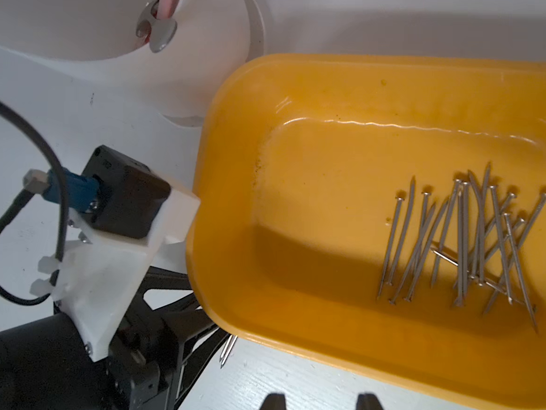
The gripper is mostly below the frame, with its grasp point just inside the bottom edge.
From the hand's current position, the nail located at x=385, y=272 is to the right.
In the gripper's forward direction, the gap from the tips to the nail located at x=385, y=272 measures 5.2 in.
